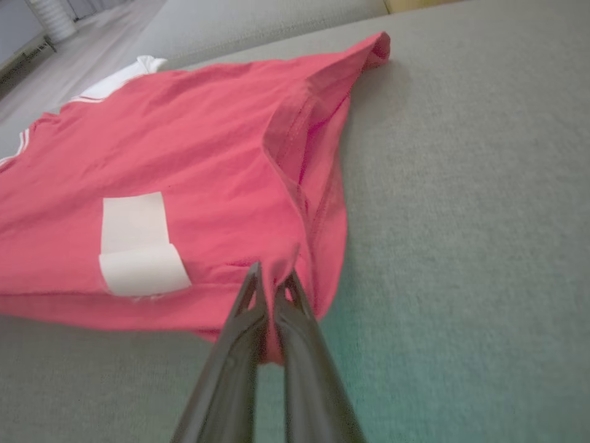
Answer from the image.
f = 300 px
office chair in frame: 0
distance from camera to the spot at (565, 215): 16.4 centimeters
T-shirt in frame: 1
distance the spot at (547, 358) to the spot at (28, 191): 37.2 centimeters
